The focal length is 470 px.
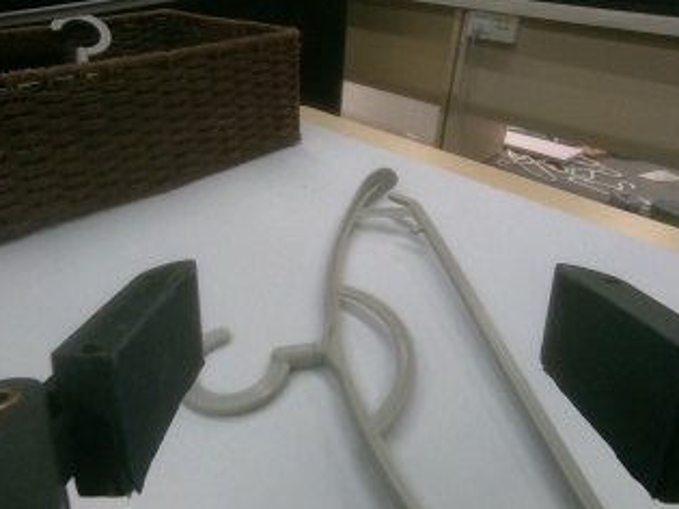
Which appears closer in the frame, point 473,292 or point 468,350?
point 468,350

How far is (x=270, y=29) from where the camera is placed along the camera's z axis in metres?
0.506

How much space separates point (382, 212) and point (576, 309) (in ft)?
1.003

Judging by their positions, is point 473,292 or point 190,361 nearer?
point 190,361

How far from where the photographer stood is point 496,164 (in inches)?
85.30

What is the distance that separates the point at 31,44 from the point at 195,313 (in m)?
0.599

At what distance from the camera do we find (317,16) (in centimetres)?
111.8

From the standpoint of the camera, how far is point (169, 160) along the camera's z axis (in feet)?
1.407

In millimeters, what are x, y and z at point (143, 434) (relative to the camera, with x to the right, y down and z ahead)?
(-30, 28, 71)

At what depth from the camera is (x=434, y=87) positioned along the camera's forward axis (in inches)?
71.74

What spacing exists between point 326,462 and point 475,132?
1.955 metres

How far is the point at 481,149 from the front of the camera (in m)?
2.128

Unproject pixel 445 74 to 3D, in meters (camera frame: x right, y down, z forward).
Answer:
(0.396, -0.676, 1.767)

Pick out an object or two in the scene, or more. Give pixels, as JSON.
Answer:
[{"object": "table hanger", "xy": [335, 264]}]

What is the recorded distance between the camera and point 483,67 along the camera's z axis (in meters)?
1.668

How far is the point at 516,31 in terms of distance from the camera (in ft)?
5.060

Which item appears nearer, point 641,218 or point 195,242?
point 195,242

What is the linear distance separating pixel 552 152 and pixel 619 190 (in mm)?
439
